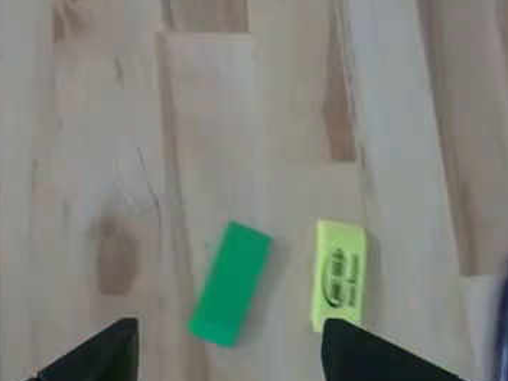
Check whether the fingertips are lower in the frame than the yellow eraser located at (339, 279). Yes.
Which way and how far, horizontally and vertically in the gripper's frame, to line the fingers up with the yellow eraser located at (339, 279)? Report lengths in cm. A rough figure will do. 5 centimetres right / 2 centimetres down.
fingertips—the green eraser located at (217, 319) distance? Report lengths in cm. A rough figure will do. 8 centimetres.
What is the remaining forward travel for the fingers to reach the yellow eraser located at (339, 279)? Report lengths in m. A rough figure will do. 0.09 metres.
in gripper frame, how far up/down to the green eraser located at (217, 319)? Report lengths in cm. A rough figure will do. 3 centimetres down.
